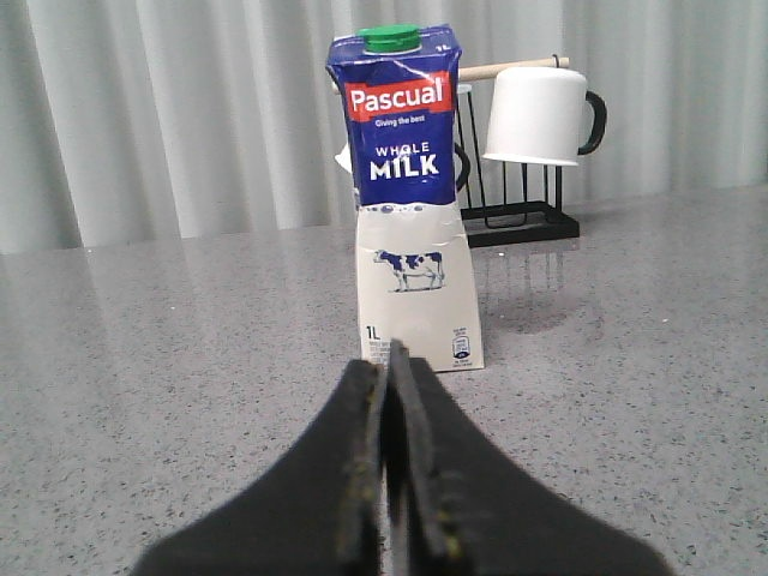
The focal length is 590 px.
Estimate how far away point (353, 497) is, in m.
0.068
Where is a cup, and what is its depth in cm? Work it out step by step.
Pixel: (537, 107)
Edge pixels: (542, 163), (552, 69)
Size in the image = √((552 − 542)² + (163 − 69)²) = 95 px
Actual size ≈ 8.6 cm
Distance from the camera = focal length × actual size / size in the image = 590 × 8.6 / 95 = 53.4 cm
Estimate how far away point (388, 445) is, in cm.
10.8
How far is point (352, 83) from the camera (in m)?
0.311
